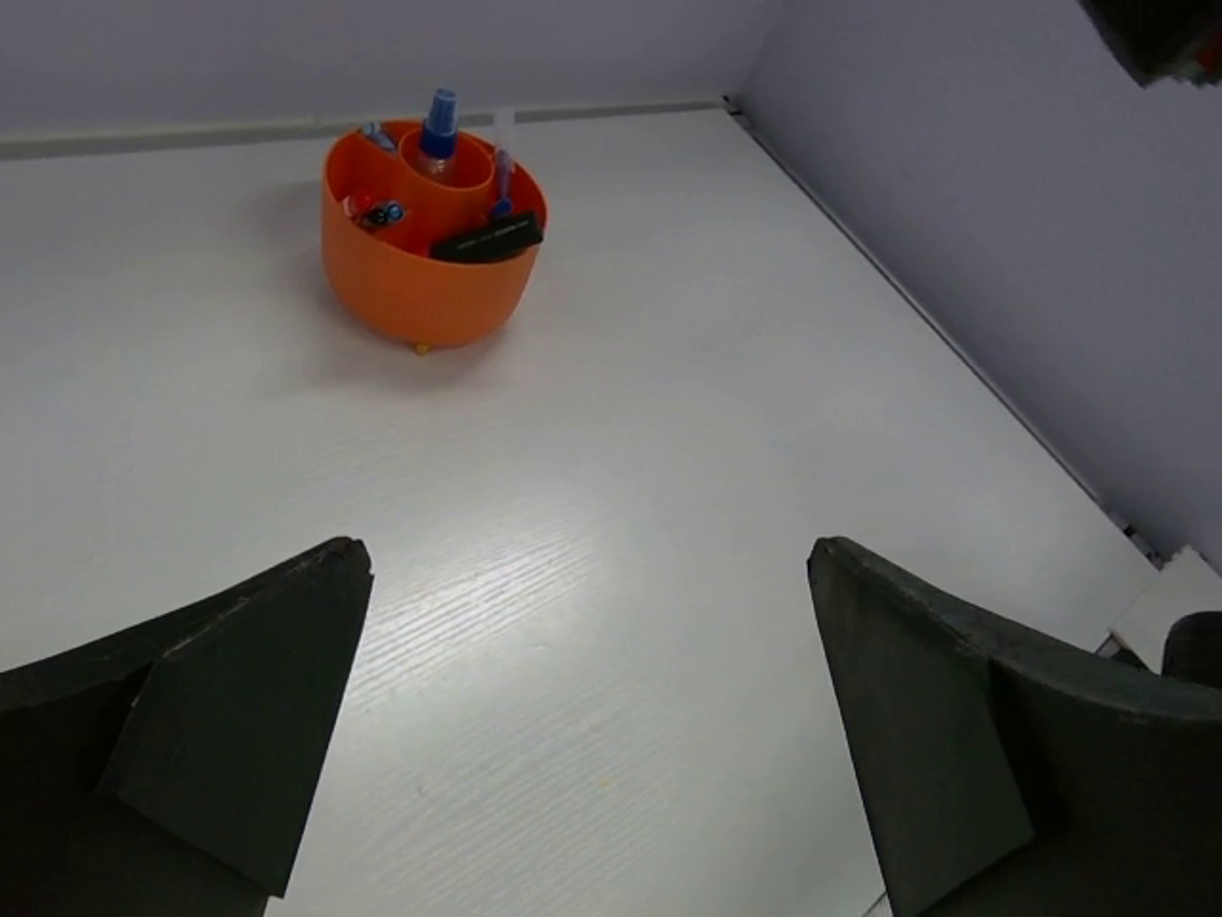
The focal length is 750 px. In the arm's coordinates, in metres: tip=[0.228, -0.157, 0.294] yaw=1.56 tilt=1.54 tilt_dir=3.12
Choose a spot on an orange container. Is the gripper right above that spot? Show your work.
Orange container: pixel (422, 300)
Spot straight below the gripper: (414, 835)
Gap right in the image ≈ -0.049 m
Gap up in the image ≈ 0.301 m
Image right, in the arm's axes = (cos(yaw), sin(yaw)) = (cos(1.56), sin(1.56)) = (0.011, 1.000)
Image up, in the arm's axes = (-sin(yaw), cos(yaw)) = (-1.000, 0.011)
Move = gap right · image right + gap up · image up = -0.049 · (0.011, 1.000) + 0.301 · (-1.000, 0.011) = (-0.302, -0.046) m
Goal = tip + move = (0.228, -0.157) + (-0.302, -0.046) = (-0.074, -0.203) m
Length of the move = √((-0.302)² + (-0.046)²) = 0.305 m
Lined up (within 0.02 m)? 0.305 ≥ 0.02, so no
